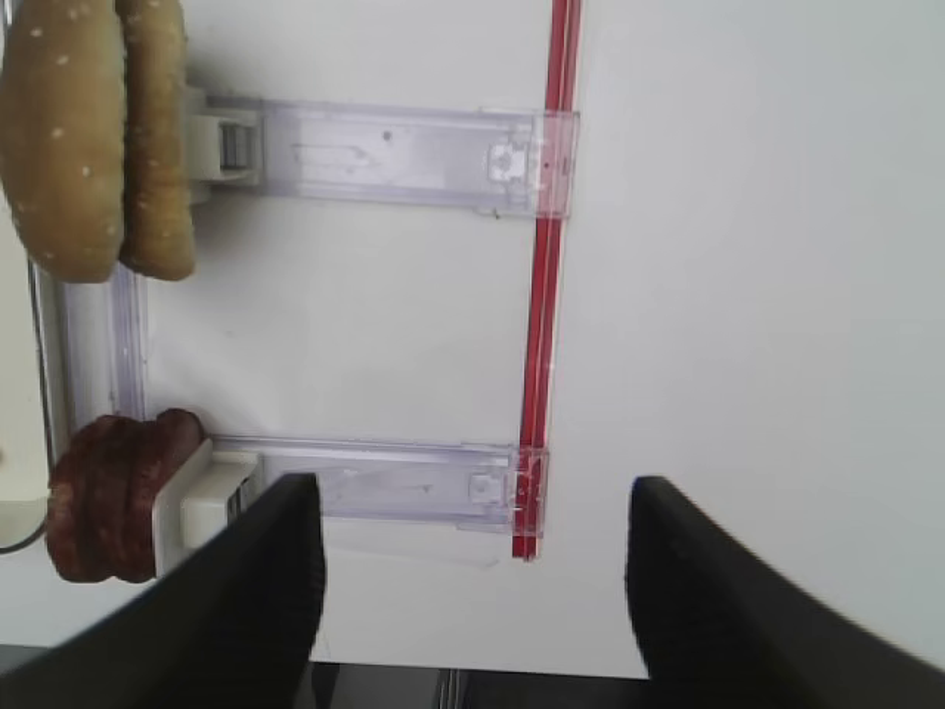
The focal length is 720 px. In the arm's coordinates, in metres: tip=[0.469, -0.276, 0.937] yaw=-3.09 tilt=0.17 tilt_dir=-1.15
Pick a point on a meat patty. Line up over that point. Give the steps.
Meat patty: at (77, 557)
Spot straight below the gripper: (498, 320)
Gap right in the picture: about -0.138 m
Gap up in the picture: about -0.070 m
Picture right, in the arm's axes = (cos(yaw), sin(yaw)) = (cos(-3.09), sin(-3.09)) = (-0.999, -0.052)
Picture up, in the arm's axes = (-sin(yaw), cos(yaw)) = (0.052, -0.999)
Move = gap right * picture right + gap up * picture up = -0.138 * (-0.999, -0.052) + (-0.070) * (0.052, -0.999) = (0.134, 0.077) m
Target = tip + move = (0.469, -0.276) + (0.134, 0.077) = (0.603, -0.199) m
Length of the move = sqrt(0.134^2 + 0.077^2) = 0.155 m
Lined up before moving (within 0.02 m)? 0.155 >= 0.02, so no
